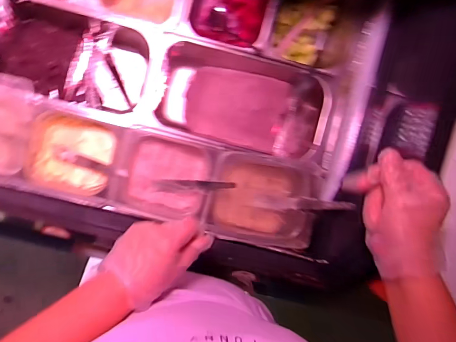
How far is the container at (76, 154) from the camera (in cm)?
64.3
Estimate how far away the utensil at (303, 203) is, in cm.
62.3
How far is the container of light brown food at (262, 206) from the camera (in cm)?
65.5
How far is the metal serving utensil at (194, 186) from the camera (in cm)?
63.1
